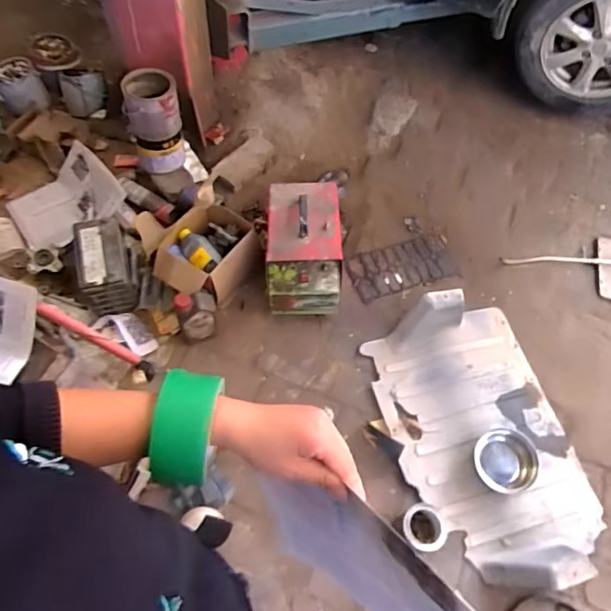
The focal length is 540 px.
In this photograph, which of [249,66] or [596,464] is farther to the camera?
[249,66]

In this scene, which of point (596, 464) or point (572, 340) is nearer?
point (596, 464)

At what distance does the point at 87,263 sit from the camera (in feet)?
5.041

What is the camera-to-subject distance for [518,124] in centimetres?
212.7

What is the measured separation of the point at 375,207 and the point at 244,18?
0.795 meters

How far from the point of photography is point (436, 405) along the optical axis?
156.2 cm

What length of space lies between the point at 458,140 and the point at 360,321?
90.4 cm

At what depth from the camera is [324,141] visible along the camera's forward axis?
1997mm

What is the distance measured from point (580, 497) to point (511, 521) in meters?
0.206

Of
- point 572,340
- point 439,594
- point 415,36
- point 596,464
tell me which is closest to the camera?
point 439,594

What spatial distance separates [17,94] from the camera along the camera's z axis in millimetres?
1928

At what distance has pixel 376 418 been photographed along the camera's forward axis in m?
1.544

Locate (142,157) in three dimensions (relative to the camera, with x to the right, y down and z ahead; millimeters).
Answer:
(-534, -484, 1738)

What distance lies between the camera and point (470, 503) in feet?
4.742

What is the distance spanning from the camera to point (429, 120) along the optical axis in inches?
83.88

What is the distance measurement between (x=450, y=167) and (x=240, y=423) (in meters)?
1.770

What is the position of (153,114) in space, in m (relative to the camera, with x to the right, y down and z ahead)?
(-0.456, -0.575, 1.589)

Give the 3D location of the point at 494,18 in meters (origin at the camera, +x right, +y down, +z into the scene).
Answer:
(0.691, -1.049, 1.919)

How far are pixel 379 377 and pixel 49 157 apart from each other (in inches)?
52.48

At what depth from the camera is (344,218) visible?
1868mm

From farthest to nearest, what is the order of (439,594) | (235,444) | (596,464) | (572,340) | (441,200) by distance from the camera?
(441,200), (572,340), (596,464), (235,444), (439,594)

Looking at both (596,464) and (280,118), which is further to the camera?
(280,118)

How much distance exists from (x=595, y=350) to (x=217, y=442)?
1552 millimetres
